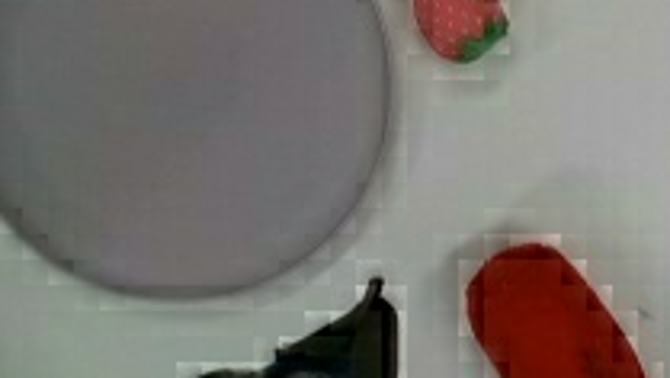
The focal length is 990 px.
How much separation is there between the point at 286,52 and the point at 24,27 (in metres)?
0.142

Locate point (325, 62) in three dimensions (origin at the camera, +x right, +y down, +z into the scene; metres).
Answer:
(-0.006, -0.070, 0.550)

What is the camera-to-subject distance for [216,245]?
56.5 centimetres

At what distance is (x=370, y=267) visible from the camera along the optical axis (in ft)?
1.853

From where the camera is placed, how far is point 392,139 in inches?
22.03

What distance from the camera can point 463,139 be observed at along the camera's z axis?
0.558 meters

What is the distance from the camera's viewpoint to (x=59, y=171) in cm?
56.8

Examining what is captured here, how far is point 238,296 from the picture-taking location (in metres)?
0.570

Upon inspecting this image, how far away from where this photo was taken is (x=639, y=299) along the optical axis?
0.552 metres

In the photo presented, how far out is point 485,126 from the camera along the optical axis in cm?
55.6

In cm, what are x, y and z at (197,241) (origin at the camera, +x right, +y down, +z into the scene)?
(-7.7, 2.9, 56.6)

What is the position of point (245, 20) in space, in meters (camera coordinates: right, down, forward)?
(-0.050, -0.093, 0.550)

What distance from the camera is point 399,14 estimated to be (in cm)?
55.3

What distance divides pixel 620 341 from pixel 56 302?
0.315 meters

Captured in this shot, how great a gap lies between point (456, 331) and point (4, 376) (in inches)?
9.99

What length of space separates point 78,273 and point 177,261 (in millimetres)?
55

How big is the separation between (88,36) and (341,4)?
0.456ft

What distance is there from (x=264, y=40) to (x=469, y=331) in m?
0.200
